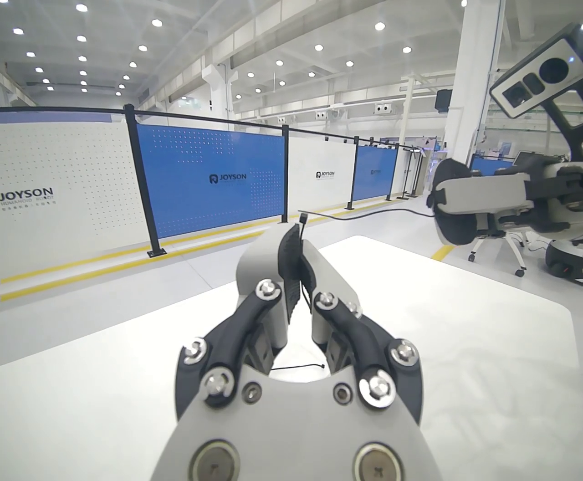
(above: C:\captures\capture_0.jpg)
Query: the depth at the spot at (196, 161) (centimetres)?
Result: 193 centimetres
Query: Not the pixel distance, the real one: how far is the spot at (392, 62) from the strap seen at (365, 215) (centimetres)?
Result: 463 centimetres
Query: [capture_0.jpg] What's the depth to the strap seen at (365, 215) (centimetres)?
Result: 325 centimetres
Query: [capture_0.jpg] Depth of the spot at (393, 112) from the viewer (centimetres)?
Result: 536 centimetres
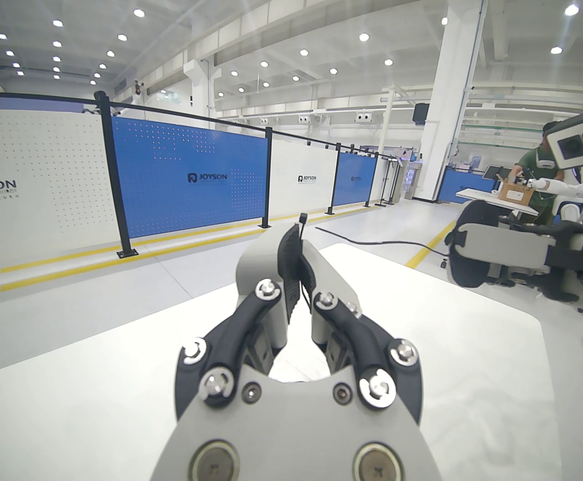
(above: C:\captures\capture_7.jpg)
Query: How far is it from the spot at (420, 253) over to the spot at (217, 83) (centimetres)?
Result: 697 centimetres
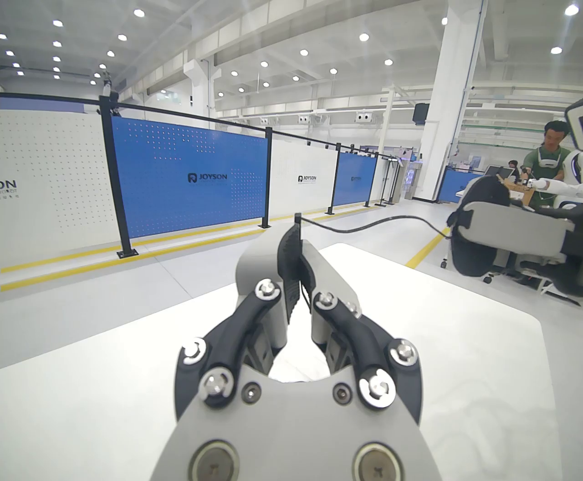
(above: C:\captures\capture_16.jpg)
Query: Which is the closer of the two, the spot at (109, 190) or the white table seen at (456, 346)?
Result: the white table seen at (456, 346)
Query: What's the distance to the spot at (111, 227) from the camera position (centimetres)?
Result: 174 centimetres
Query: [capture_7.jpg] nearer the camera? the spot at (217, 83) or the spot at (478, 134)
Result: the spot at (478, 134)
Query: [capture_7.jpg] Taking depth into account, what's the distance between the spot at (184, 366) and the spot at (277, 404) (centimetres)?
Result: 4 centimetres
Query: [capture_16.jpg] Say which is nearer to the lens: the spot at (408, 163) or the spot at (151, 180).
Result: the spot at (151, 180)
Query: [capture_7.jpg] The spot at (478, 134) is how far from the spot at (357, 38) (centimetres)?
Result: 364 centimetres
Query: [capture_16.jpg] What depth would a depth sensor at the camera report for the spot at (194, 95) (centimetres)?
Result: 576 centimetres
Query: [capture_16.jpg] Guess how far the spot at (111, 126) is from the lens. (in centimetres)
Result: 150 centimetres
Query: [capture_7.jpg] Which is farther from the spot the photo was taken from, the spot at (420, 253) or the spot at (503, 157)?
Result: the spot at (503, 157)
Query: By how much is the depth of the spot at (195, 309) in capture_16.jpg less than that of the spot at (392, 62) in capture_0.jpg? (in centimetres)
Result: 471 centimetres
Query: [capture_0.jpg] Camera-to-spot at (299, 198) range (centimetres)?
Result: 290 centimetres
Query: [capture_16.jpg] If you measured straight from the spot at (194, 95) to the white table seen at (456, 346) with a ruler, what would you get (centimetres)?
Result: 745 centimetres
